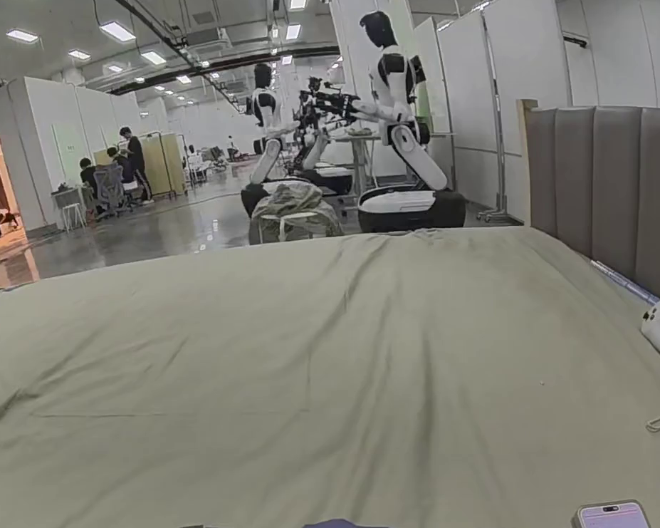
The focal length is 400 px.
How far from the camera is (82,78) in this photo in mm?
7060

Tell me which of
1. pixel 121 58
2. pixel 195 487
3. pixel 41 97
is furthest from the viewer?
pixel 121 58

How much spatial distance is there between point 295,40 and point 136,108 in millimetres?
3561

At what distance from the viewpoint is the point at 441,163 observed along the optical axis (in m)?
4.613

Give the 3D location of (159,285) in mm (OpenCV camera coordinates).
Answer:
(-394, 41, 887)

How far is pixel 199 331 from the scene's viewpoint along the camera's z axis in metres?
0.616

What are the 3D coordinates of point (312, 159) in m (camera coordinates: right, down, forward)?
(-0.169, -1.354, 5.301)

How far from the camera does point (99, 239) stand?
16.014ft

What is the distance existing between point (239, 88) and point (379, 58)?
626.4 centimetres

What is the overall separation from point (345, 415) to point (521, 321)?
35.5 cm

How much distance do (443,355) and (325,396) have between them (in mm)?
173

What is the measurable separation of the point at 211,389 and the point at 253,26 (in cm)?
911.2

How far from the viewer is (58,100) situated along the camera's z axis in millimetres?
6508

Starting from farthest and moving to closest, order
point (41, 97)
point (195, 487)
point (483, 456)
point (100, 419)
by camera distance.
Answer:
1. point (41, 97)
2. point (100, 419)
3. point (483, 456)
4. point (195, 487)

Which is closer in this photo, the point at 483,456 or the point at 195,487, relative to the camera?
the point at 195,487

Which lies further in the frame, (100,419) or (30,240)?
(30,240)

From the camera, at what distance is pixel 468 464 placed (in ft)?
1.078

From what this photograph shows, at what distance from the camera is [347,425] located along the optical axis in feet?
1.265

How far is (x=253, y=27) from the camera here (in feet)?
25.689

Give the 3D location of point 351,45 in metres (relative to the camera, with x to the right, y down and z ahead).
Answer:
(0.524, -3.279, 5.748)

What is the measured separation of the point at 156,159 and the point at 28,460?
800.1cm

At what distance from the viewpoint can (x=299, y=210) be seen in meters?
1.704

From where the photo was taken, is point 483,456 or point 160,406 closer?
point 483,456
